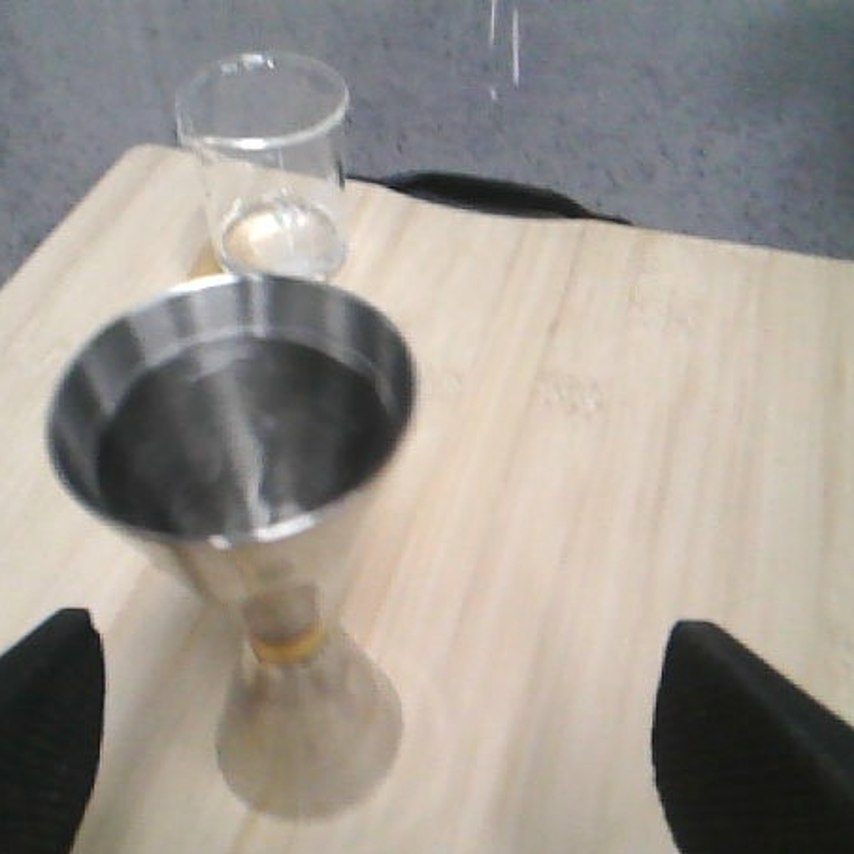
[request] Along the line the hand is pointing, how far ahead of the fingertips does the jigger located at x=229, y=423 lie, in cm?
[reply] 3.9 cm
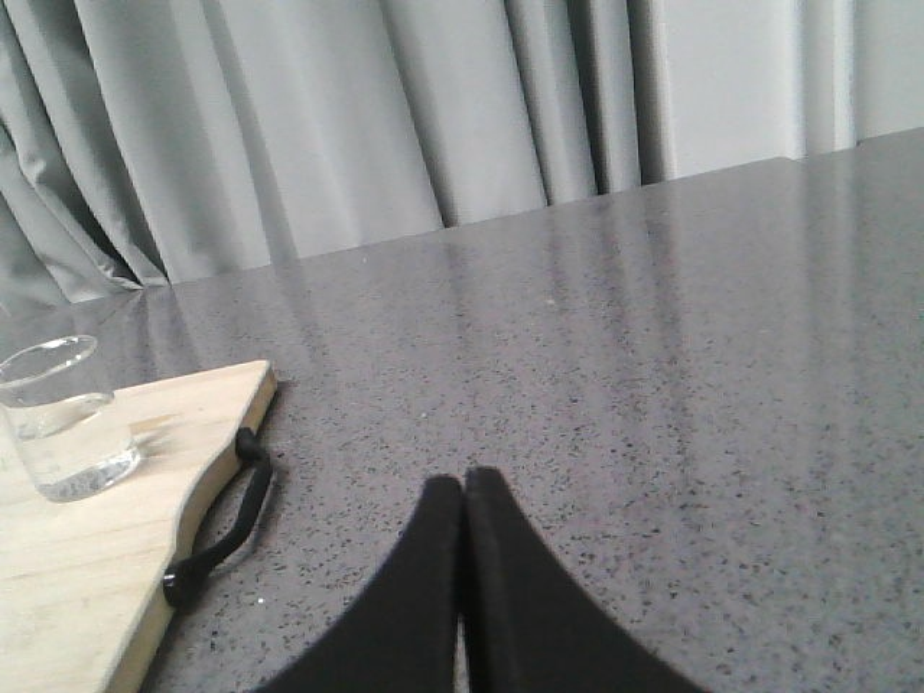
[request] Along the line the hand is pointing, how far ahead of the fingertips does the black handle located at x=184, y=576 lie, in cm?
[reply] 11.1 cm
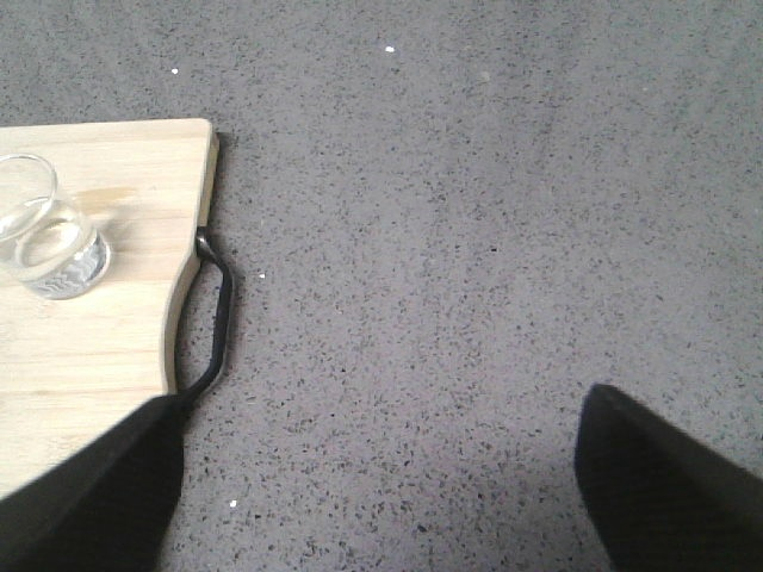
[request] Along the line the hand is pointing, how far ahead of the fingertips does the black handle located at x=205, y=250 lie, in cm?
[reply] 20.8 cm
